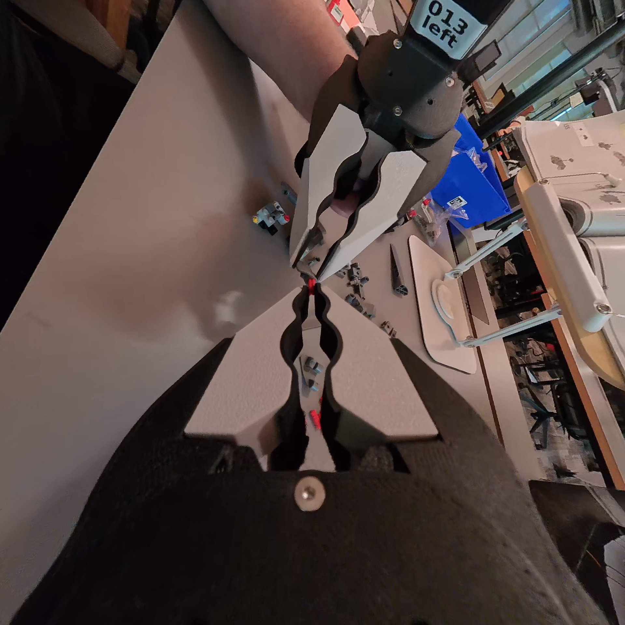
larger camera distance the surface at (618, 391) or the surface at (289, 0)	the surface at (618, 391)
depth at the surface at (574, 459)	348.9cm
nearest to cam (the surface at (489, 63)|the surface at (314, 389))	the surface at (314, 389)
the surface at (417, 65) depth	16.4cm
